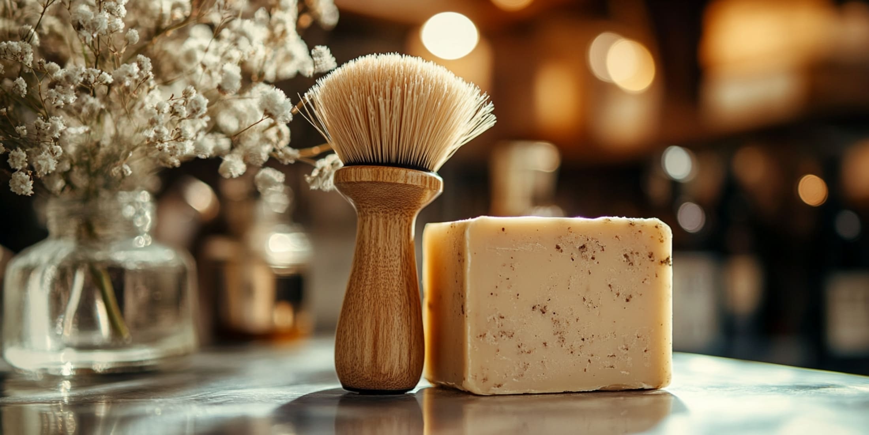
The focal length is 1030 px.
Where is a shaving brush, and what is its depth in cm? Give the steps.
Pixel: (389, 197)
Opposite edges: (374, 390), (400, 57)
Apparent size = sqrt((400 - 374)**2 + (390 - 57)**2) = 334 px
Real size ~ 11.1 cm
Depth = focal length * real size / apparent size = 1030 * 11.1 / 334 = 34.2 cm
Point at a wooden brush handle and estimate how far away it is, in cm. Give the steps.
Pixel: (383, 279)
Opposite edges: (376, 392), (388, 168)
Apparent size = sqrt((388 - 376)**2 + (392 - 168)**2) = 224 px
Real size ~ 7.5 cm
Depth = focal length * real size / apparent size = 1030 * 7.5 / 224 = 34.5 cm
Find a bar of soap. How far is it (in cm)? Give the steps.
Pixel: (548, 303)
Opposite edges: (424, 303), (671, 303)
Apparent size = 671 - 424 = 247 px
Real size ~ 8.4 cm
Depth = focal length * real size / apparent size = 1030 * 8.4 / 247 = 35.0 cm
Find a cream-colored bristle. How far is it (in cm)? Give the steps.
Pixel: (397, 111)
Opposite edges: (305, 106), (493, 116)
Apparent size = sqrt((493 - 305)**2 + (116 - 106)**2) = 188 px
Real size ~ 6.2 cm
Depth = focal length * real size / apparent size = 1030 * 6.2 / 188 = 34.0 cm
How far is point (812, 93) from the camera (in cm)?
80.4
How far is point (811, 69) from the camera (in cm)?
80.5
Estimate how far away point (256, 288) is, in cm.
57.4
